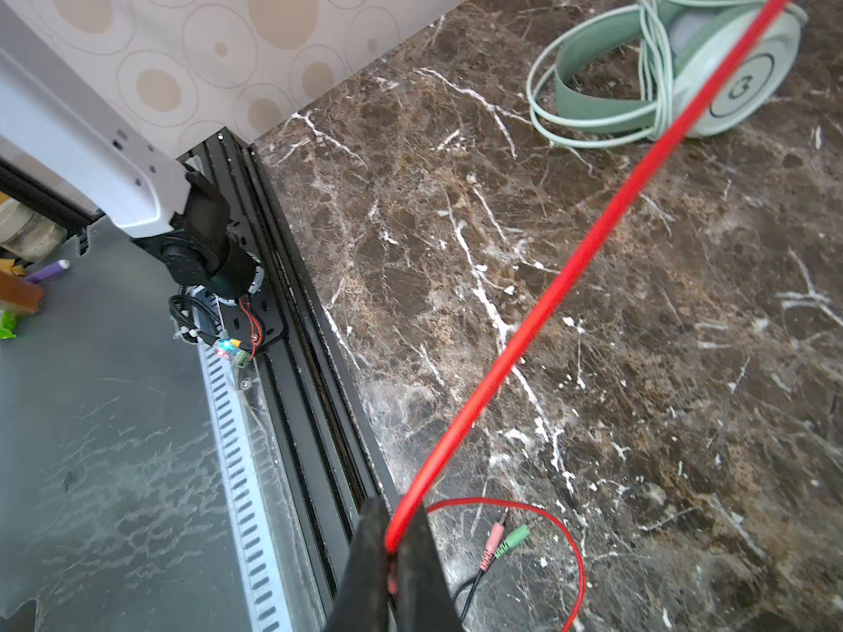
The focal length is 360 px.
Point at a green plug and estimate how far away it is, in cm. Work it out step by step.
Pixel: (522, 532)
Endpoints: (496, 552), (528, 528)
Apparent size = √((528 - 496)² + (552 - 528)²) = 40 px
True size ≈ 3.3 cm
Distance from the camera = focal length · true size / apparent size = 360 · 3.3 / 40 = 29.7 cm
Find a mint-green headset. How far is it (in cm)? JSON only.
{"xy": [655, 20], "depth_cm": 34.6}
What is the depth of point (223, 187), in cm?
55.7
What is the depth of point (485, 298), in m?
0.38
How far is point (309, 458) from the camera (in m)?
0.36
